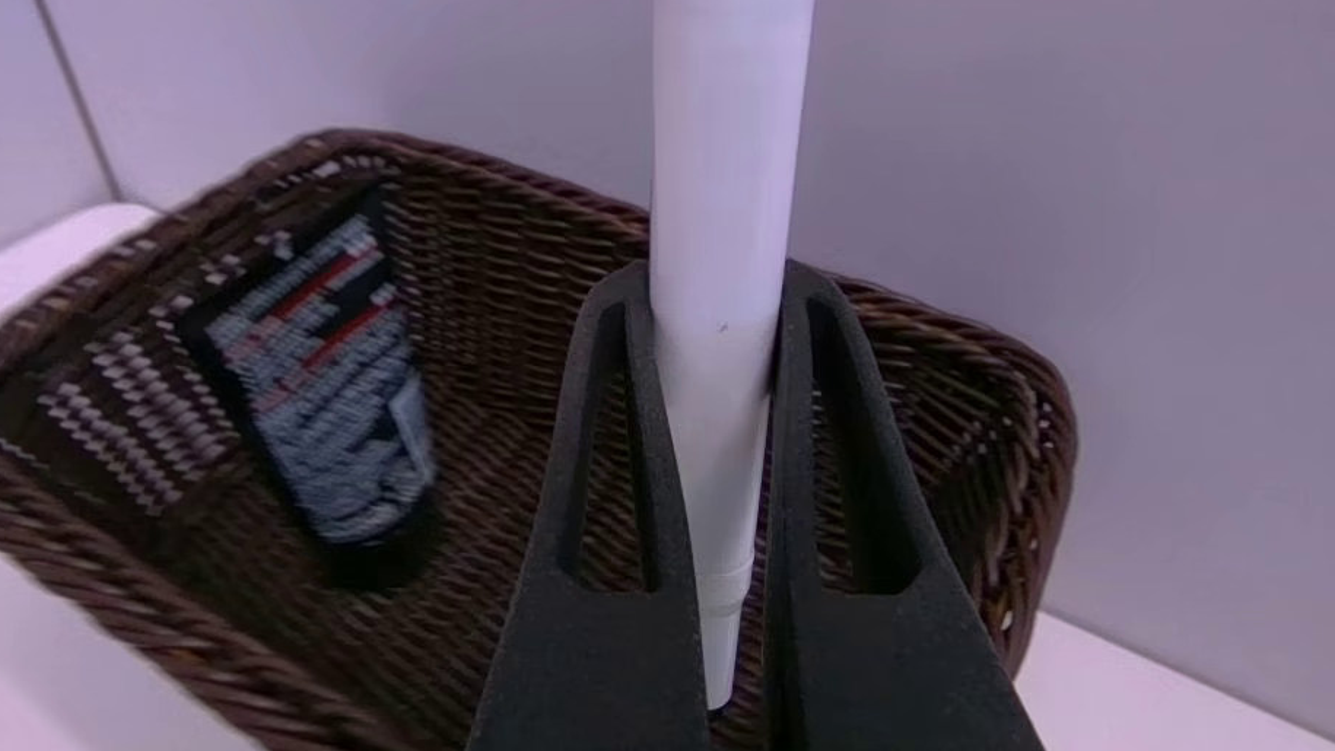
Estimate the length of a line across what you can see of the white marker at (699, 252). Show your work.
Actual span ≈ 1.4 cm
Endpoints: (652, 250), (787, 258)
Span in the image = √((787 - 652)² + (258 - 250)²) = 135 px
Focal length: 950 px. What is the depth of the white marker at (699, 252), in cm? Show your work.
Depth = focal length · actual span / span in the image = 950 · 1.4 / 135 = 9.9 cm
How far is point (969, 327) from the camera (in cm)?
27.5
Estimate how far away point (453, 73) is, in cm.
34.9
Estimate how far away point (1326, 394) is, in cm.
23.6
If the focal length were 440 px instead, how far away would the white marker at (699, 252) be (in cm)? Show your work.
Depth = focal length · actual span / span in the image = 440 · 1.4 / 135 = 4.6 cm
